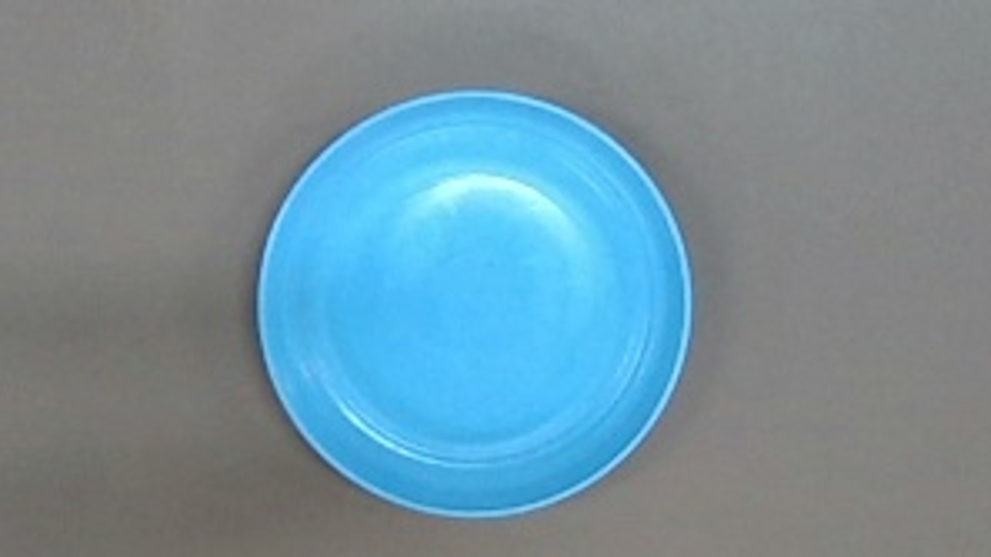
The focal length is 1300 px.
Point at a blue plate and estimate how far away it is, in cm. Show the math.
Pixel: (475, 291)
Edges: (261, 303), (689, 303)
Span in pixels = 689 − 261 = 428 px
True span ≈ 19.5 cm
Depth = focal length × true span / span in pixels = 1300 × 19.5 / 428 = 59.2 cm
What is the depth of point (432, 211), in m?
0.602
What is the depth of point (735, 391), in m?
0.619
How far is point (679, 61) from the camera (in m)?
0.593
